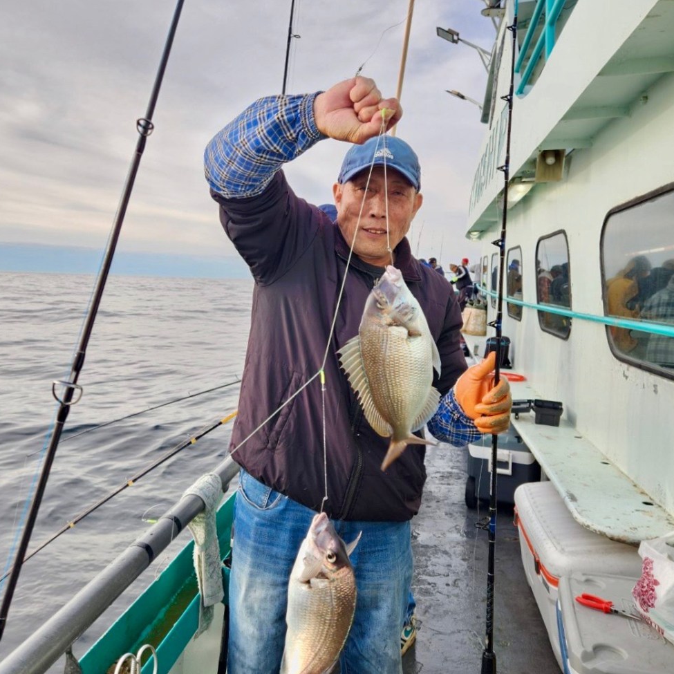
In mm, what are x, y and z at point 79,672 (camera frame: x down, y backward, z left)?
(1083, -1763, 830)

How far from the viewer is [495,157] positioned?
8.50 m

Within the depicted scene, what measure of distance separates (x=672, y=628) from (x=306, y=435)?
169 cm

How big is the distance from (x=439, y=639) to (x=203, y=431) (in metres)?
1.97

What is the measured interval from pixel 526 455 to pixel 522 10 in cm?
750

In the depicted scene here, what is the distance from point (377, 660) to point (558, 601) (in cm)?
111

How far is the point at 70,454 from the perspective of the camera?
876 centimetres

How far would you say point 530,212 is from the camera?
7.20 meters

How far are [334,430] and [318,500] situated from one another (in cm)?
28

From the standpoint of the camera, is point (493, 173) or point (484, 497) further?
point (493, 173)

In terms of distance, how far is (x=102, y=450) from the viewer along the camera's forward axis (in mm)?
9032

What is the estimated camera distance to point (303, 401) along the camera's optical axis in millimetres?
2131

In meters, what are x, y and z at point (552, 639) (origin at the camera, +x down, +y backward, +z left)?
(1.72, -3.09, -1.22)

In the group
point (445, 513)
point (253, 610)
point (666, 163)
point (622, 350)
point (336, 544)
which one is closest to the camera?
point (336, 544)

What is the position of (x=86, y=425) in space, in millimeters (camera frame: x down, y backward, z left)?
(1601, -9852, 4541)

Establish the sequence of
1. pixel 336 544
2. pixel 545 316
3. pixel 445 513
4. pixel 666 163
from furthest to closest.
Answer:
pixel 545 316 > pixel 445 513 > pixel 666 163 > pixel 336 544

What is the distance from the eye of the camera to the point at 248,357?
7.54ft

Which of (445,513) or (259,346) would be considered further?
(445,513)

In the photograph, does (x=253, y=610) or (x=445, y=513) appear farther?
(x=445, y=513)

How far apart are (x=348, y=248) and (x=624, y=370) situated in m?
2.63

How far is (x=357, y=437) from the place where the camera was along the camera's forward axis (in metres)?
2.13

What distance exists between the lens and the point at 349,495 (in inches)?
83.2

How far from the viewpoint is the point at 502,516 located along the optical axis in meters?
5.20
